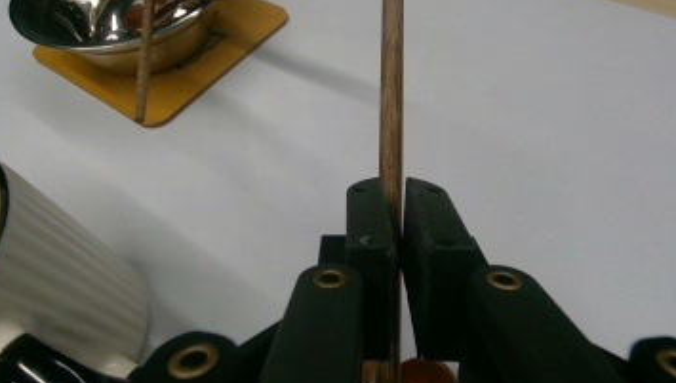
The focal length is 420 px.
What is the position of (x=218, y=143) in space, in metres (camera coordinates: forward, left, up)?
(0.255, 0.073, 0.029)

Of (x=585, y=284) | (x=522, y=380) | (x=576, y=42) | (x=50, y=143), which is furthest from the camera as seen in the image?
(x=576, y=42)

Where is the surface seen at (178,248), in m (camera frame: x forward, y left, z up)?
(0.219, 0.083, -0.030)

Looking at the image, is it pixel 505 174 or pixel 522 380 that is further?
pixel 505 174

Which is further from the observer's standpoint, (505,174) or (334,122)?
(334,122)

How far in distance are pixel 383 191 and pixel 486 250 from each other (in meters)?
0.128

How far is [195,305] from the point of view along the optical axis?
20.2 centimetres

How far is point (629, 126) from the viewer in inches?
9.55

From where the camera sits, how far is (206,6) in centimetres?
24.8

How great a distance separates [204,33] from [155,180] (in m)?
0.111

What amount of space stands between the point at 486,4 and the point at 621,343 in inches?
9.97

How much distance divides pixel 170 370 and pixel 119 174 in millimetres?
222

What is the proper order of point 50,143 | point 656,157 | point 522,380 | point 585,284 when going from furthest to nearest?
point 50,143
point 656,157
point 585,284
point 522,380

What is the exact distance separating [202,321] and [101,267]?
0.177 feet

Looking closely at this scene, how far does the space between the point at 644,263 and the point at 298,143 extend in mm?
193

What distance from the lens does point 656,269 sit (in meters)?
0.196

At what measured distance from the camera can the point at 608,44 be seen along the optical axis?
28.2cm

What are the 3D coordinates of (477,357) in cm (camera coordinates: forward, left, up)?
(6.9, -2.3, -2.8)

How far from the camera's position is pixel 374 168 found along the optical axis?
238mm

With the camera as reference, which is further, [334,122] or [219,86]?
[219,86]

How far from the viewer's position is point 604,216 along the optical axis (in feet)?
0.697

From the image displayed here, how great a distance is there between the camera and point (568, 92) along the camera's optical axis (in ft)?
0.855

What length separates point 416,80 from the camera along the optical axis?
0.274 m
